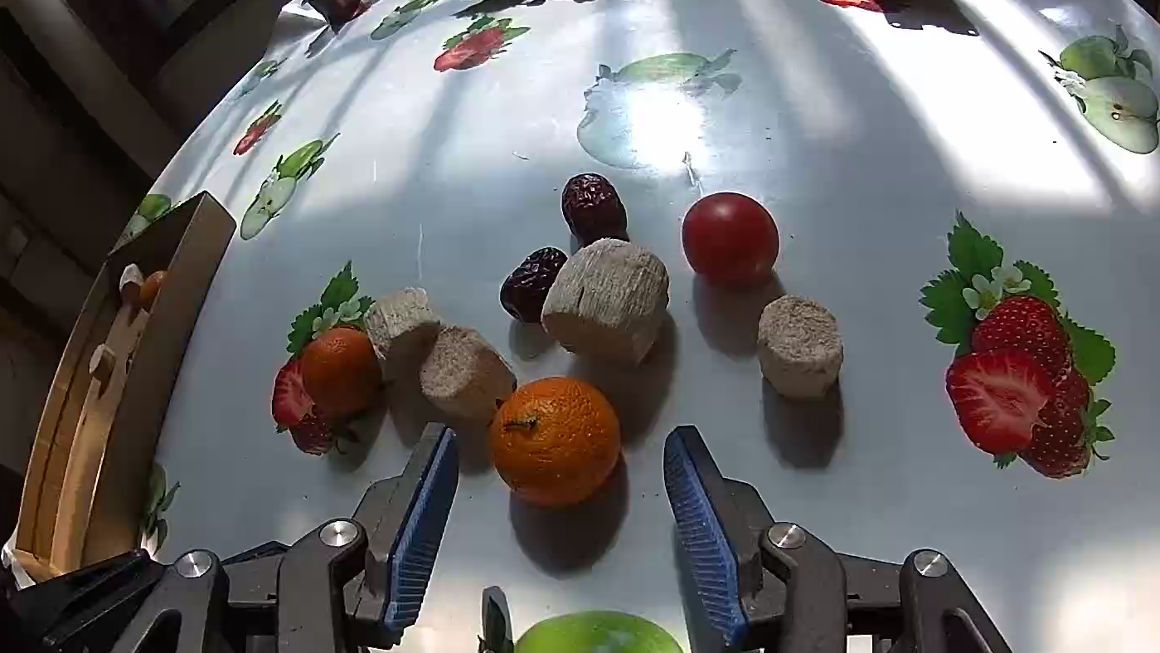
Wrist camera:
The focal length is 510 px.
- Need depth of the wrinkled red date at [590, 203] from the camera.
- 7.0 in
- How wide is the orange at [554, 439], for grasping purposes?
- 1.4 in
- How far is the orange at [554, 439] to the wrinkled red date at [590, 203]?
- 3.5 in
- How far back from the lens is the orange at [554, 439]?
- 4.9 in
